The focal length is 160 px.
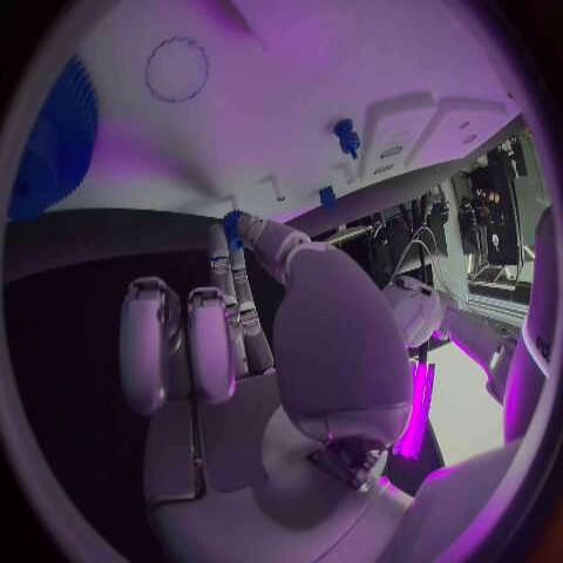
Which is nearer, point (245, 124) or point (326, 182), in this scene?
point (245, 124)

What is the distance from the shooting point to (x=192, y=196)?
0.115 meters

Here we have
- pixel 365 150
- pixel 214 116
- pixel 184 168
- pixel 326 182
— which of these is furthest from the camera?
pixel 326 182

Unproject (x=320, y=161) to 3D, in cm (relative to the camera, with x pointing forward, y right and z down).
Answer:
(12.9, 4.1, -8.9)

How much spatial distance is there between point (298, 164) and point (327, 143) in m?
0.030

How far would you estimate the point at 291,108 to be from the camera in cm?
6.8

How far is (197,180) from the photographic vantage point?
100 millimetres

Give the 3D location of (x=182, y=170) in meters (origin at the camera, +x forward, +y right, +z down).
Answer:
(0.084, -0.062, -0.058)

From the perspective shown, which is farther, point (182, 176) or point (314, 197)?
point (314, 197)

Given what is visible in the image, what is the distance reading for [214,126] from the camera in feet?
0.212

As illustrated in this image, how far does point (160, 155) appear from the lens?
64 mm

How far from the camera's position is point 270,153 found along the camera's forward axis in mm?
102

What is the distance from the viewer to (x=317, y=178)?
0.162 meters

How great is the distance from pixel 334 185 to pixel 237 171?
14.2 centimetres

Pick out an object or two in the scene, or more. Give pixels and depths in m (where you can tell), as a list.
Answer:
- blue toothed disc (53, 142)
- upright blue peg (347, 135): 0.086 m

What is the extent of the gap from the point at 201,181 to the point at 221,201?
0.038m

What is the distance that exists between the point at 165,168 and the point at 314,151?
4.39 inches

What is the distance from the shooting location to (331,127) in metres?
0.088
